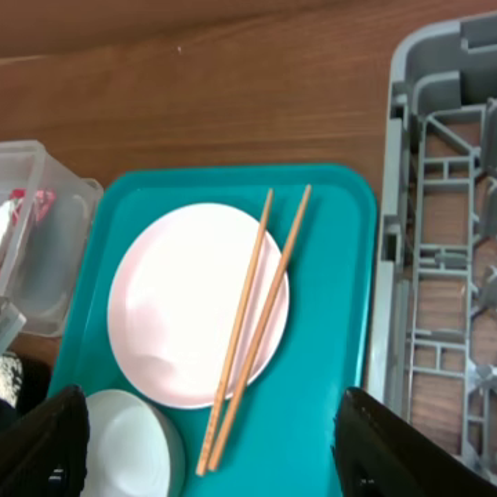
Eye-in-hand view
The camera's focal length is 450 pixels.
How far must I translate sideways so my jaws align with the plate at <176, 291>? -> Left 3.5 cm
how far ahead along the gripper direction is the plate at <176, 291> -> 30.4 cm
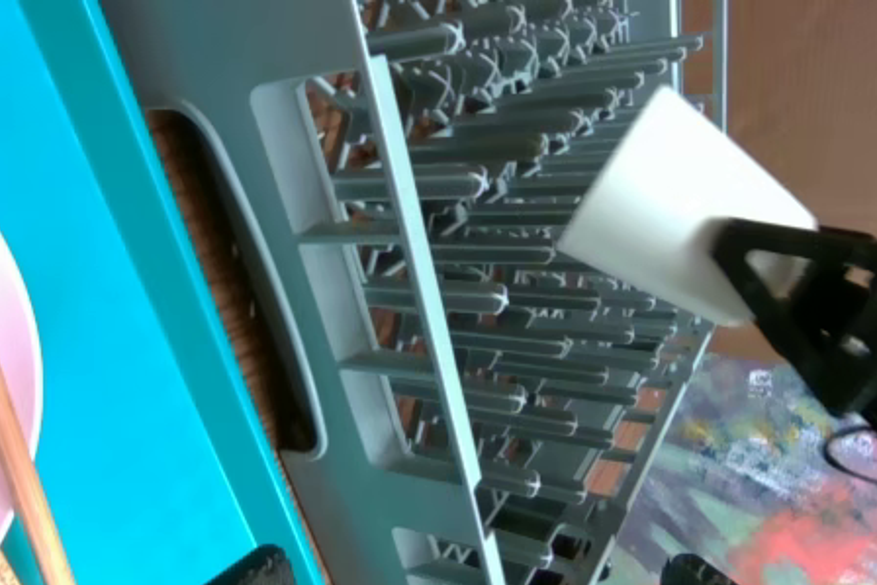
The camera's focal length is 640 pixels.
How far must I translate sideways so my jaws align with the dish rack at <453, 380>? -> Left 0.9 cm
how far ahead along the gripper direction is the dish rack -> 13.3 cm
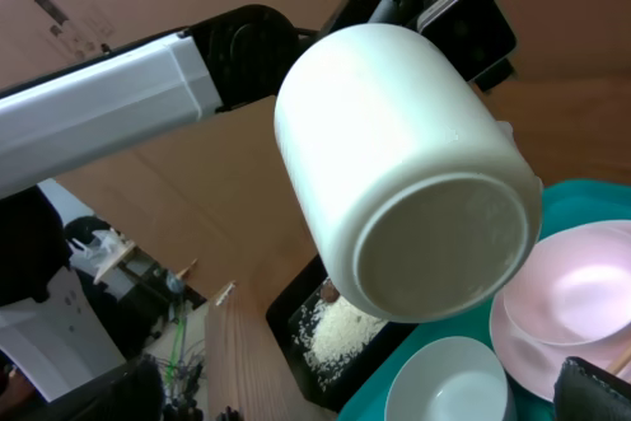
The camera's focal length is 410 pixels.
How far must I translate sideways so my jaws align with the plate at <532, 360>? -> Right 15.4 cm
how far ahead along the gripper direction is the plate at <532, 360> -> 21.3 cm
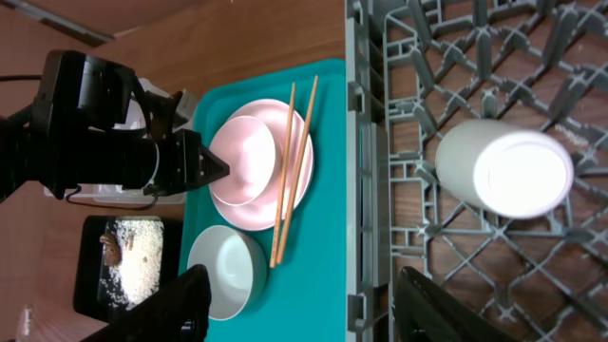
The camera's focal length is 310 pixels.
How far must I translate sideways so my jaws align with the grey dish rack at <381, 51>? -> Right 9.4 cm
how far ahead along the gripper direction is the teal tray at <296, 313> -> 20.5 cm
